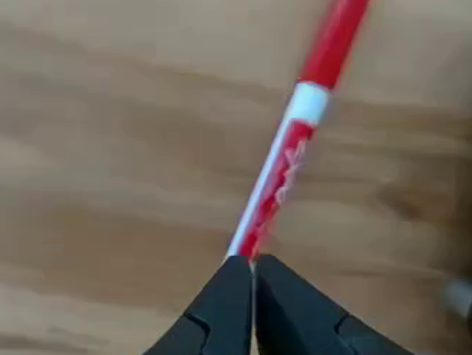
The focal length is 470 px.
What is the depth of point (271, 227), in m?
0.163
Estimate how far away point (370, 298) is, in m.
0.170
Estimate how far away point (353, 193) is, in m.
0.164
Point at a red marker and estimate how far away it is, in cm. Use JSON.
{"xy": [309, 99], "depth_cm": 15.4}
